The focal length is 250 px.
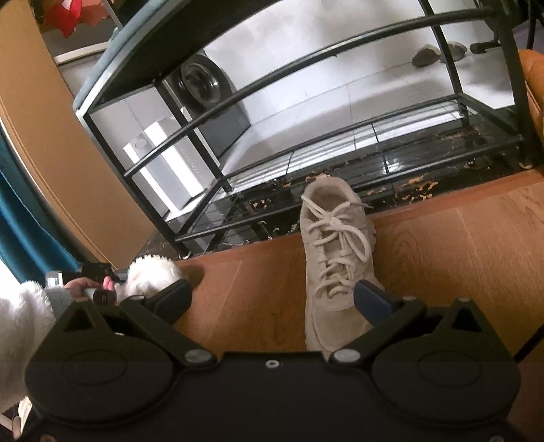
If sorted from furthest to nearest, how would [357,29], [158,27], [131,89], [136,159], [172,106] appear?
[357,29], [136,159], [172,106], [131,89], [158,27]

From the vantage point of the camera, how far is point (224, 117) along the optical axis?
1516 mm

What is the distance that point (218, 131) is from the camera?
4.677ft

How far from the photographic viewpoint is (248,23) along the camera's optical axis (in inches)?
51.52

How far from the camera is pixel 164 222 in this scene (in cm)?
56.5

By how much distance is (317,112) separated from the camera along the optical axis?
1.126 m

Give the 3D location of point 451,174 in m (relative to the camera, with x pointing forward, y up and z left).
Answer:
(0.346, 0.082, -0.300)

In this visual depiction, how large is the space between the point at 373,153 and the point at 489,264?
1.288 ft

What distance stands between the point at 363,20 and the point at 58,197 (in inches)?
70.57

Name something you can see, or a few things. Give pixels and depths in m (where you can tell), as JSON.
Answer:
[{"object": "beige sneaker", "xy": [335, 258], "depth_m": 0.233}, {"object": "rack", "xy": [310, 66]}]

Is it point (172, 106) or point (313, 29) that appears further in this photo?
point (313, 29)

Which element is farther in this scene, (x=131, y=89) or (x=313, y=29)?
(x=313, y=29)

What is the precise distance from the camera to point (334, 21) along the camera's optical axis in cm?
117.8

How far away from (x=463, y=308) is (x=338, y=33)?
1710 millimetres

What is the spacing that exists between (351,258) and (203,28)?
520mm

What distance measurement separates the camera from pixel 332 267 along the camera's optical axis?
0.756 feet

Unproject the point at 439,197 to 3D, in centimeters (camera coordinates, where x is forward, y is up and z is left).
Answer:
(32.6, 3.8, -25.3)

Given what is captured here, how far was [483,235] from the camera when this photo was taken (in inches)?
9.26
